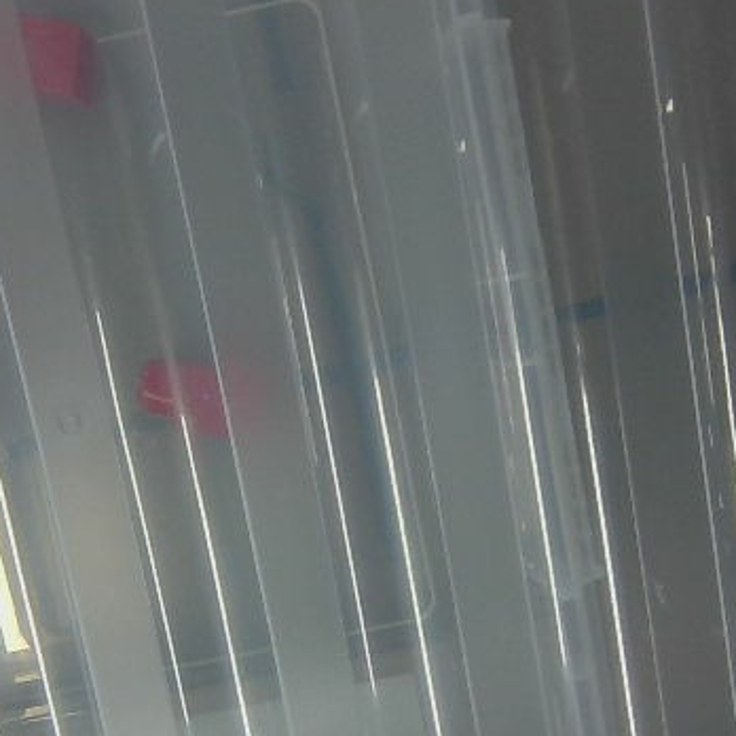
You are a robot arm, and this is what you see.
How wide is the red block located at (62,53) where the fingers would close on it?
0.021m
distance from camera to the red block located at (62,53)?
0.310m
